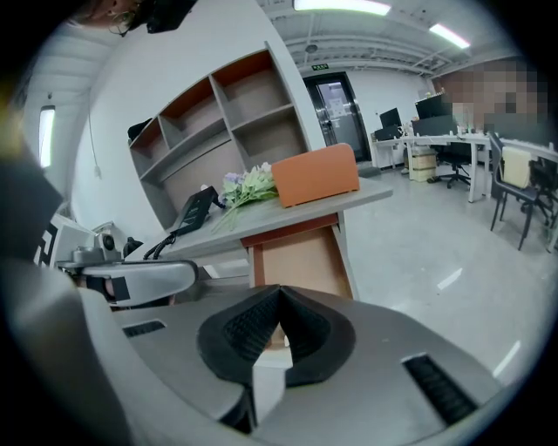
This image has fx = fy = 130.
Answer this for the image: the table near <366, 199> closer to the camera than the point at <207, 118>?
Yes
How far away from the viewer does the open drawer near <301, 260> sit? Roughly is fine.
Estimated at 28 cm.
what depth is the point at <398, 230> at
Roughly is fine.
Maybe 97 cm.
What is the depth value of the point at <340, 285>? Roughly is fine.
Around 23 cm.
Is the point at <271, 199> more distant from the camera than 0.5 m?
No
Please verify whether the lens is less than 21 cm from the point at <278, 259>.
No
